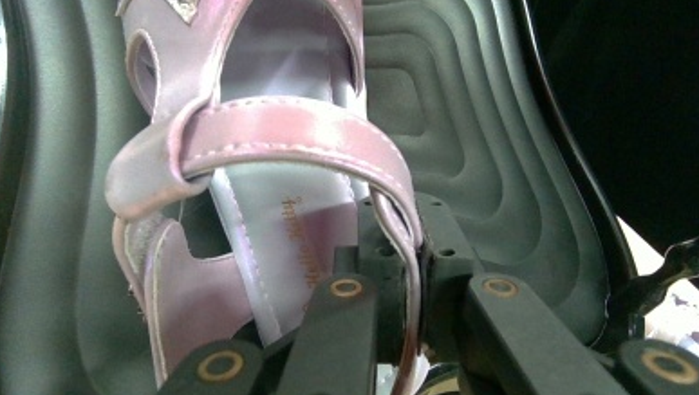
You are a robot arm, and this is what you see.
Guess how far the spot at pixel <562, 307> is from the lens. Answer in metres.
0.189 m
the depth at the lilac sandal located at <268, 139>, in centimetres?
6.6 cm
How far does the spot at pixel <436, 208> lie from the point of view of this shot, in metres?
0.107 m
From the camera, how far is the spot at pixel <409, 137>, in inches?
7.8 in
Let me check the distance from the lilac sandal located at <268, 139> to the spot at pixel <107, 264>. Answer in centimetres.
9.4 cm
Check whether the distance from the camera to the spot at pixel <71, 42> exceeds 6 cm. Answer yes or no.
Yes
